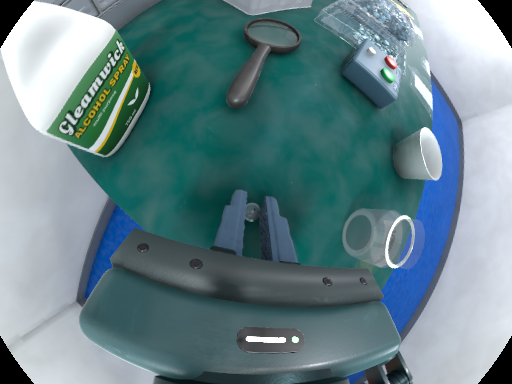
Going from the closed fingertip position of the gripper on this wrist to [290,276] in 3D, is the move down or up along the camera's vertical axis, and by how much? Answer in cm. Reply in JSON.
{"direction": "down", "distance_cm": 2.2}

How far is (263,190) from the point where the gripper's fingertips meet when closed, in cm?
2.7

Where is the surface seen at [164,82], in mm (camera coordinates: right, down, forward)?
(-111, -133, 166)

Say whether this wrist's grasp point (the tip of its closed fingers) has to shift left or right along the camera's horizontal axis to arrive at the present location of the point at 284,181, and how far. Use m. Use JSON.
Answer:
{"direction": "right", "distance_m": 0.031}

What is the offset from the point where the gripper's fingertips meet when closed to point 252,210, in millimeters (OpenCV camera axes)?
(-1, 6, 3)

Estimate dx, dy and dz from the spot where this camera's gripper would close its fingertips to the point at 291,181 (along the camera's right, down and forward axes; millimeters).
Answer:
(39, -21, 27)

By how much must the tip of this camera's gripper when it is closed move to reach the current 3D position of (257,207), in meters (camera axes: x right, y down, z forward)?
(0.004, 0.004, 0.000)

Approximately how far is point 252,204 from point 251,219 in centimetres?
1.3

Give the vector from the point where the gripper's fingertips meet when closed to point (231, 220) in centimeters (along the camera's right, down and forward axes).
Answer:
(-1.2, 0.7, -4.8)

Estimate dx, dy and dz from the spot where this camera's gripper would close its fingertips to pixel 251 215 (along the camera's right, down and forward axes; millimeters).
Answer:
(-2, 11, 3)

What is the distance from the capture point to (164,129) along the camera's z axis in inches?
6.49

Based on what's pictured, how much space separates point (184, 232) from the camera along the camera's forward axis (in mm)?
163

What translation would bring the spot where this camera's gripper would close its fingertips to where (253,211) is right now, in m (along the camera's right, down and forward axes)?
(0.000, 0.007, 0.003)

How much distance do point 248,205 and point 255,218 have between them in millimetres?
13

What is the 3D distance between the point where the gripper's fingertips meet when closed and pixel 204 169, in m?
0.06

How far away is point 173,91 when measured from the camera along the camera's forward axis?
0.17 meters

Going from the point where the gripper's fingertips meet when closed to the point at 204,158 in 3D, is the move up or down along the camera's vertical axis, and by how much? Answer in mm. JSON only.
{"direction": "up", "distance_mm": 43}

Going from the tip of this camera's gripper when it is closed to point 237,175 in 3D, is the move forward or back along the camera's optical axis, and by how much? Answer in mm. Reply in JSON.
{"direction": "forward", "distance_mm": 20}

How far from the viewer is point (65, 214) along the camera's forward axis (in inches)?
17.18
